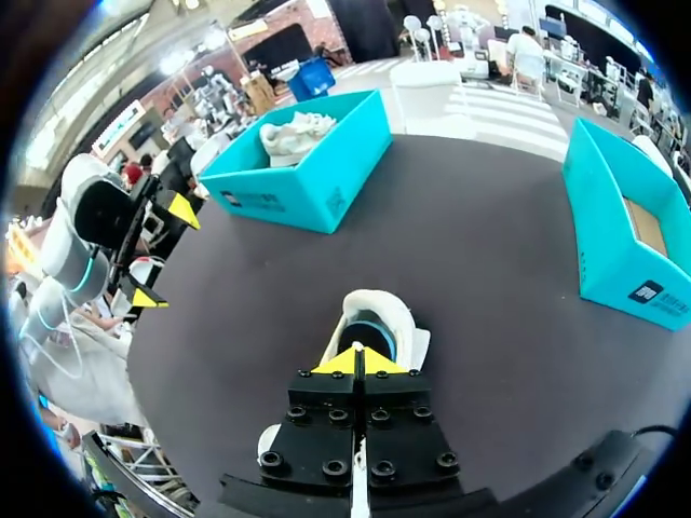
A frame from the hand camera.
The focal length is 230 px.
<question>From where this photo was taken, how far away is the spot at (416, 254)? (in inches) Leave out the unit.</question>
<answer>12.6</answer>
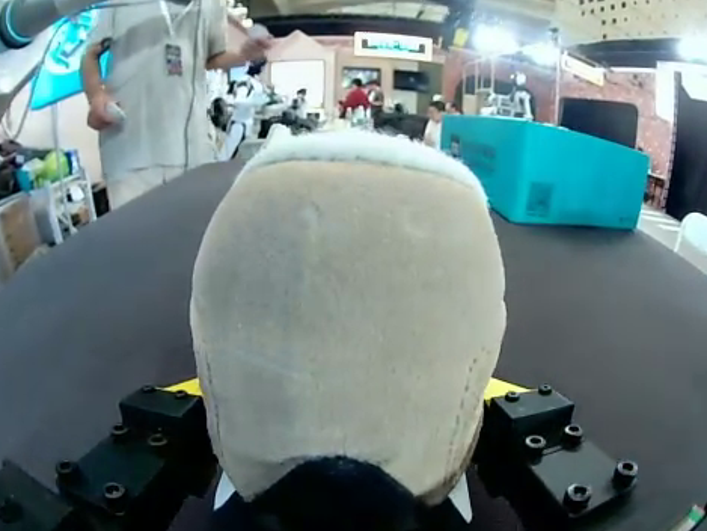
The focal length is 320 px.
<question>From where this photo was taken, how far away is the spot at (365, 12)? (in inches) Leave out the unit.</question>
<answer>197.1</answer>
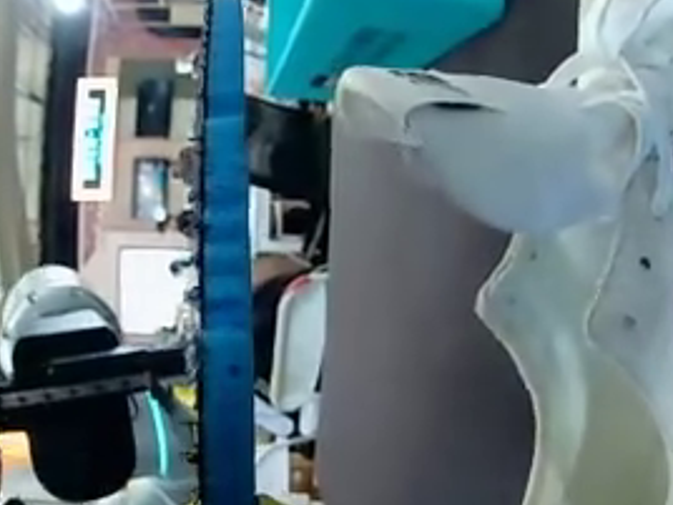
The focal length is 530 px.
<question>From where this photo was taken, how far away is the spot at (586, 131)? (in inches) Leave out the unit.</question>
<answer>5.3</answer>
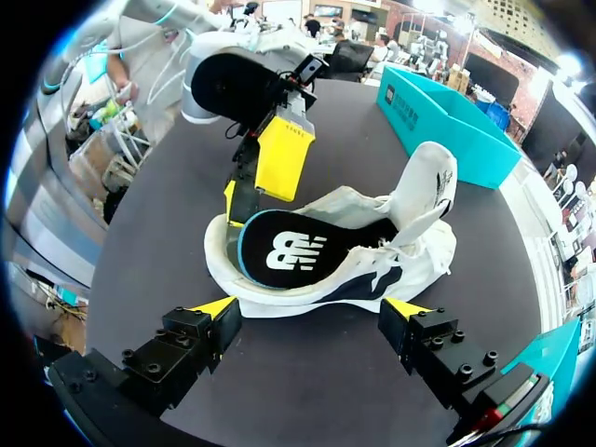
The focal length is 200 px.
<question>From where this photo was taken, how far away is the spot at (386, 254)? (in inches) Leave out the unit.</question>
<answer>5.5</answer>
